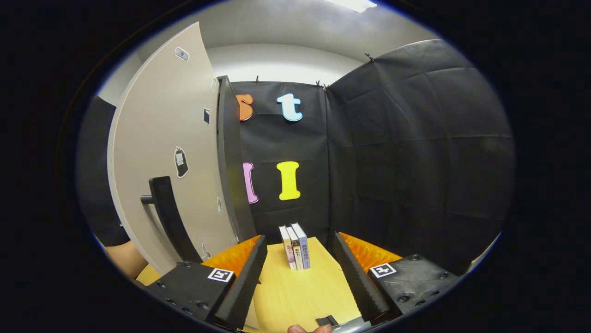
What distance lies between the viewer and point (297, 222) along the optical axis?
116.8 centimetres

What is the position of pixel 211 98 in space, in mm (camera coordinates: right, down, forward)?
(-246, -233, 331)

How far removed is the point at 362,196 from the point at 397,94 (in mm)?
711

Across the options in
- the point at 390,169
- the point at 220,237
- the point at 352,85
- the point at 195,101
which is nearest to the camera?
the point at 195,101

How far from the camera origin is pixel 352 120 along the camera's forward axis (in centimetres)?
90.1

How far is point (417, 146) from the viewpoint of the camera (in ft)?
1.583

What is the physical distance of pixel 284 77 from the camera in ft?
3.733

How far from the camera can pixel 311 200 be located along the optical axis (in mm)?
1195

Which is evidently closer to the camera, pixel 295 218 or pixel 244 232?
pixel 244 232

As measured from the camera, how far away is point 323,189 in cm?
121.8

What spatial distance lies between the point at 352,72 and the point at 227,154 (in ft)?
3.324

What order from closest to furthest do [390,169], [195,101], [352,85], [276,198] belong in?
[195,101], [390,169], [352,85], [276,198]

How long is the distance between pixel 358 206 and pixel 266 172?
0.700 metres

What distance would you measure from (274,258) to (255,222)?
0.401 metres

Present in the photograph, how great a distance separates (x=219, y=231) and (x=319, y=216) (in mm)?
1035

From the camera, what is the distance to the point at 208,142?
12.85 inches

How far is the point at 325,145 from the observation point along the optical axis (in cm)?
121.7

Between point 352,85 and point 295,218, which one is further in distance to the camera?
point 295,218

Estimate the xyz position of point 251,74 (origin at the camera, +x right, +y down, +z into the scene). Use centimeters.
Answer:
(-40.6, -97.9, 103.4)

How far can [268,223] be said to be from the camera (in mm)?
1096

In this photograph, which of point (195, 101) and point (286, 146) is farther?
point (286, 146)

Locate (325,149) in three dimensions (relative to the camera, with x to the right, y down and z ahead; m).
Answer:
(0.246, -0.198, 1.217)

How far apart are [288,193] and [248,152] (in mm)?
461
